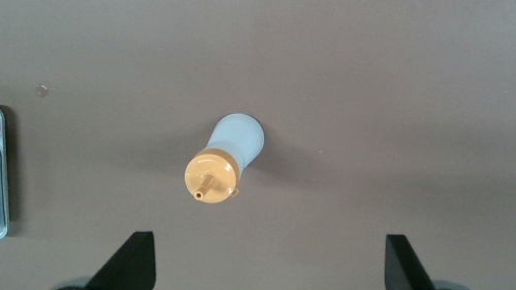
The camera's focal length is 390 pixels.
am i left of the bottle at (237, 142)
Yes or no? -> No.
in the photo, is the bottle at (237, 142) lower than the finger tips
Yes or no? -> No.
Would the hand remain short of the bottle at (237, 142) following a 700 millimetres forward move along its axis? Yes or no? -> No.
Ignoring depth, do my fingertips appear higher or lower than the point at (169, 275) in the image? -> Higher.
